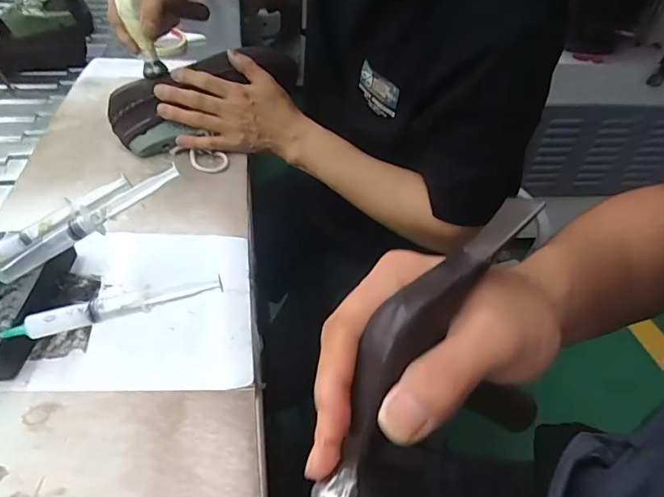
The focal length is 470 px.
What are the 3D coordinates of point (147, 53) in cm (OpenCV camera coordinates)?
(-22.4, -23.8, 56.0)

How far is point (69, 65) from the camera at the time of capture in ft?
2.92

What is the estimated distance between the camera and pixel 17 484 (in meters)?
0.28

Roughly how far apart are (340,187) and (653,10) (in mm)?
1154

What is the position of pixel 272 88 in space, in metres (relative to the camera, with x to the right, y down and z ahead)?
(-0.077, -0.204, 0.588)

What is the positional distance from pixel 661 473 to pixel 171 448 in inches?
12.90

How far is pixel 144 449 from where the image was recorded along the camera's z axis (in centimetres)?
30.2

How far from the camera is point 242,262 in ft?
1.45

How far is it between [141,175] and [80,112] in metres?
0.19

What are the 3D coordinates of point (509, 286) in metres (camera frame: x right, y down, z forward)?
(0.085, 0.018, 0.224)

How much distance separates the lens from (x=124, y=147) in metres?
0.57

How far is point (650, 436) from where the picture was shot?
1.202 ft

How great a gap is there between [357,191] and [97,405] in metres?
0.38

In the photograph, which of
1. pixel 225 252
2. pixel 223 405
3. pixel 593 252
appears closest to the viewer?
pixel 593 252

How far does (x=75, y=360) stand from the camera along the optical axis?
0.35 metres

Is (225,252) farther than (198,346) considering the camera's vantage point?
Yes

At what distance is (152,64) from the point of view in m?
0.56

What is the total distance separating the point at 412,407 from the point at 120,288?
0.31 metres

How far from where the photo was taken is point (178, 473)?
292 millimetres

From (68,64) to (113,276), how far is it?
0.68m

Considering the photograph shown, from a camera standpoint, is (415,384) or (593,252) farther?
(593,252)

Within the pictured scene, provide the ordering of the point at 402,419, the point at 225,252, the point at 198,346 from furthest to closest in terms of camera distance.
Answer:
the point at 225,252, the point at 198,346, the point at 402,419

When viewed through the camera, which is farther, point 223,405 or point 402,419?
point 223,405
